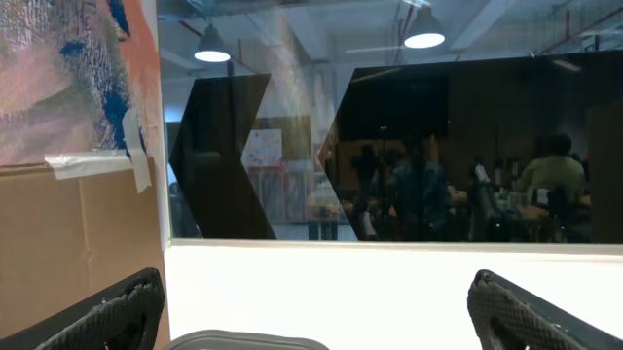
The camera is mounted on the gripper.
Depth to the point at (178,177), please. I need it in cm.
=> 83.5
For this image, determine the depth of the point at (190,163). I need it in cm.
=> 82.4
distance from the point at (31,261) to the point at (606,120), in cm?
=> 110.3
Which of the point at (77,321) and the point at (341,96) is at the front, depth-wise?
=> point at (77,321)
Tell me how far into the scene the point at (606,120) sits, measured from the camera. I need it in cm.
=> 65.5
